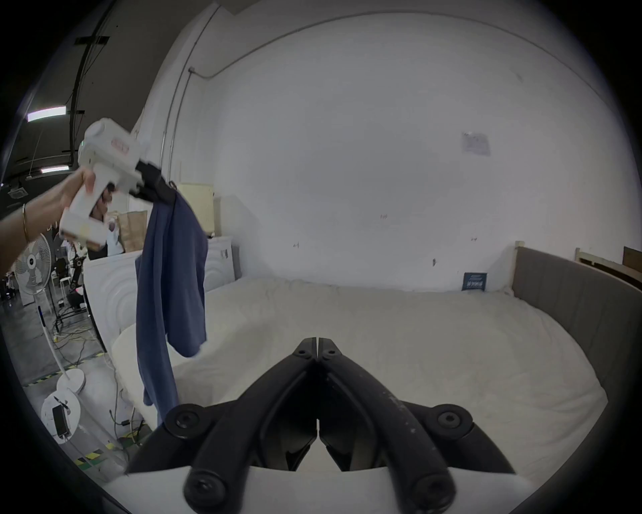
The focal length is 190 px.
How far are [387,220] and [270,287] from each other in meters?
0.865

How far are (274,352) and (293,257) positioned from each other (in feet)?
2.999

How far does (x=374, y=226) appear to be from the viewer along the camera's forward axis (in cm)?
116.2

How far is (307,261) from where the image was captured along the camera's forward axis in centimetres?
137.3

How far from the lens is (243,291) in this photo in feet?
3.672

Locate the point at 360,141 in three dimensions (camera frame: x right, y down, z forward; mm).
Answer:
(259, -772, 1095)

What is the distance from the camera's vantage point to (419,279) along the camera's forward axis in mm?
1100

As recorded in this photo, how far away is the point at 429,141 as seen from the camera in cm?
93.1

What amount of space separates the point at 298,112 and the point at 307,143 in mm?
310

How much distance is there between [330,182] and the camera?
1220 mm

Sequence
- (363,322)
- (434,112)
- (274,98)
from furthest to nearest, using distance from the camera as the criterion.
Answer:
(274,98) → (434,112) → (363,322)

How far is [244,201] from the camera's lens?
4.973 feet

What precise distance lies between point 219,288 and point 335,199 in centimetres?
98.8

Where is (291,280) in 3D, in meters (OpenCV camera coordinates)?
(-0.228, 0.173, 1.444)

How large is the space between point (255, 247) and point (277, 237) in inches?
9.62

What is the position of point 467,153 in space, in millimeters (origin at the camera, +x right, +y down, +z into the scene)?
(925, -663, 847)

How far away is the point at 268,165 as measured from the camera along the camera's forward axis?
1.377 metres

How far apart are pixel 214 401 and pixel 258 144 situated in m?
1.704

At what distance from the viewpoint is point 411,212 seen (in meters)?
1.064

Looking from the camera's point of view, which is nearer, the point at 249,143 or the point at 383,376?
the point at 383,376

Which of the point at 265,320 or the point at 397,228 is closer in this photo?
the point at 265,320

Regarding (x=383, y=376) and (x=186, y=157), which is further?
(x=186, y=157)

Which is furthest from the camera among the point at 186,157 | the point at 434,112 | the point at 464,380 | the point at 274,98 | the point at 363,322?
the point at 186,157
